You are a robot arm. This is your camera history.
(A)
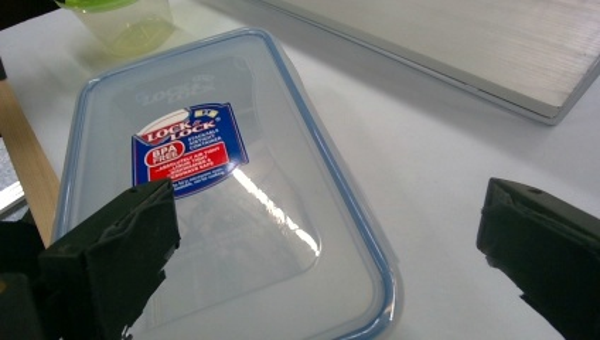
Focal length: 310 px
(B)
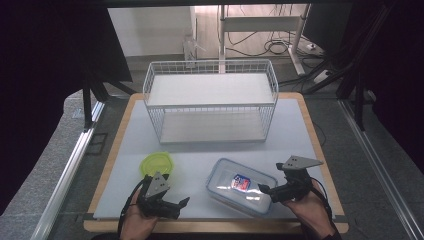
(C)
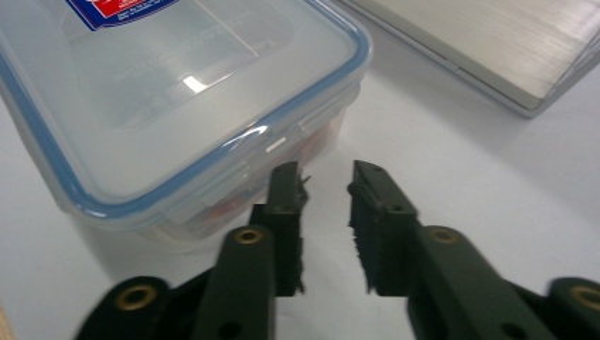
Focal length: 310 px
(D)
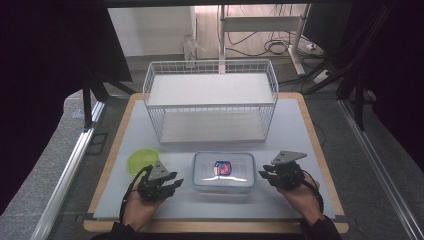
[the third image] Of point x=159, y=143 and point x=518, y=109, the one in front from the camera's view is point x=159, y=143.
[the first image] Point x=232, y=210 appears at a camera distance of 198 mm.
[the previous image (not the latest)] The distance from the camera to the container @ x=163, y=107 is 110 mm.
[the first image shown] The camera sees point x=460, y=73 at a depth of 234 mm.
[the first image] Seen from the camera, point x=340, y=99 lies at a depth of 252 mm.
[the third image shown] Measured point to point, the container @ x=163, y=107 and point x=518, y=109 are 203 mm apart.
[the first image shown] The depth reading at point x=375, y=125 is 232 mm.
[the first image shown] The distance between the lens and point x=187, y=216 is 200 mm.
